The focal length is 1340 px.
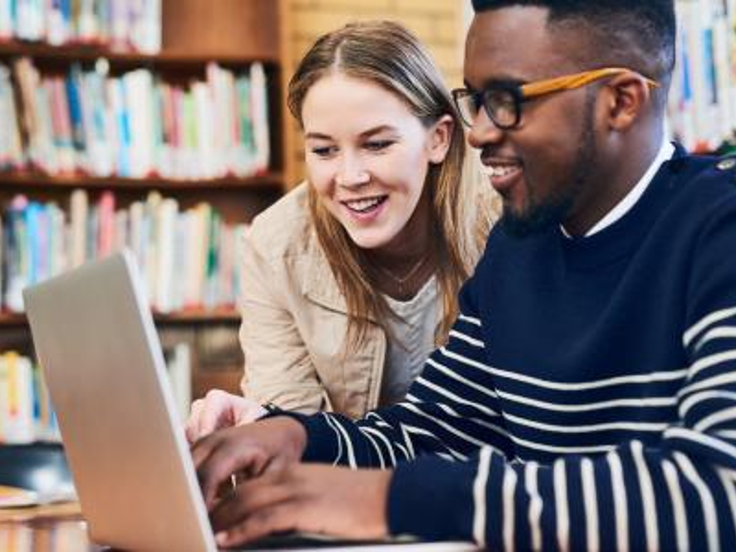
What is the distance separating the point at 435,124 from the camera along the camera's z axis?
1.92 metres

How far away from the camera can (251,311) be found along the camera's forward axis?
2104mm

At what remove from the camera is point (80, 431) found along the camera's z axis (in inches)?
44.3

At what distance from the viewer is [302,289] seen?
202cm

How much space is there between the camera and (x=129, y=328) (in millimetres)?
892

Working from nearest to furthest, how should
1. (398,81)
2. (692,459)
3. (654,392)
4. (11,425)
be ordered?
1. (692,459)
2. (654,392)
3. (398,81)
4. (11,425)

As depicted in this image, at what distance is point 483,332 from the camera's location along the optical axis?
133cm

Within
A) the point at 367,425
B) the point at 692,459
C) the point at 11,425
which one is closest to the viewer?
the point at 692,459

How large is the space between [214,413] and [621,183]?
1.69 ft

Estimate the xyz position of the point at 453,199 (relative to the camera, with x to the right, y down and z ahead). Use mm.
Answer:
(125, -111, 1944)

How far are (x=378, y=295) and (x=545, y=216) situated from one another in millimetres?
863

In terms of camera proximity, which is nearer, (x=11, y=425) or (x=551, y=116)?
(x=551, y=116)

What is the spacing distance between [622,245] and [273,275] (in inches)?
38.8

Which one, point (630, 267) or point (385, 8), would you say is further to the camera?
point (385, 8)

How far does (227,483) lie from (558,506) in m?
0.40

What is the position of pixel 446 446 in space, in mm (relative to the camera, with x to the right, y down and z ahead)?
(80, 173, 1361)

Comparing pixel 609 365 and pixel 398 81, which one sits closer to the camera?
pixel 609 365

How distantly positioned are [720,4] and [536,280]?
6.34ft

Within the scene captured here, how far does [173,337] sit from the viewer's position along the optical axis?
391 centimetres

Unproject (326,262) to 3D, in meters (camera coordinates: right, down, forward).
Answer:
(-0.06, -0.02, 2.00)

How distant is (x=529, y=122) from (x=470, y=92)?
0.07 metres

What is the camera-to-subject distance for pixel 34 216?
3664 millimetres

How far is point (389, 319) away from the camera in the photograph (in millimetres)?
1998
